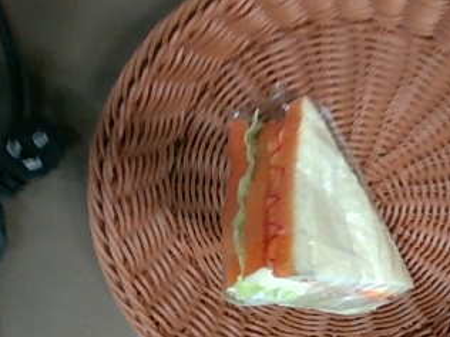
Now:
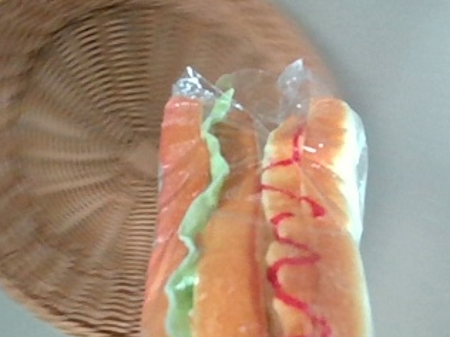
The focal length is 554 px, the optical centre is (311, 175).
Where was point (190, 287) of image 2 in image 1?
moved
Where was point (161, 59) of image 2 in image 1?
[358, 85]
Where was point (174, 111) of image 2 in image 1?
moved
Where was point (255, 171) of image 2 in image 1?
moved
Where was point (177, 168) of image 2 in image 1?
moved
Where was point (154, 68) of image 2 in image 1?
[350, 97]
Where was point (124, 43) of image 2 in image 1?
[313, 70]
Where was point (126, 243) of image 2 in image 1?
hidden
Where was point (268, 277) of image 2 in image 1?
moved
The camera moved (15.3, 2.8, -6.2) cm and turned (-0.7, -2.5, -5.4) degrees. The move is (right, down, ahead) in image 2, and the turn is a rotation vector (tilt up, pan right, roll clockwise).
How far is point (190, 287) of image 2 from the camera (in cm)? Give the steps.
In image 1: it moved, so can't triangulate
Depth ≈ 10.5 cm
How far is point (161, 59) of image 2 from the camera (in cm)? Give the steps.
In image 1: (358, 85)
Lens distortion: small
Corrected for the turn = (358, 85) rotated by (0.7, 2.5, 5.4) degrees = (391, 84)
Parallax in x = 391 - 161 = 230 px
Pixels from centre = 391 - 311 = 80 px
Depth = (focal length × move right - pixels from centre × move ahead) / parallax = (554 × 15.3 - 80 × (-6.2)) / 230 = (8476.2 - (-496)) / 230 = 8972.2 / 230 = 39.0 cm
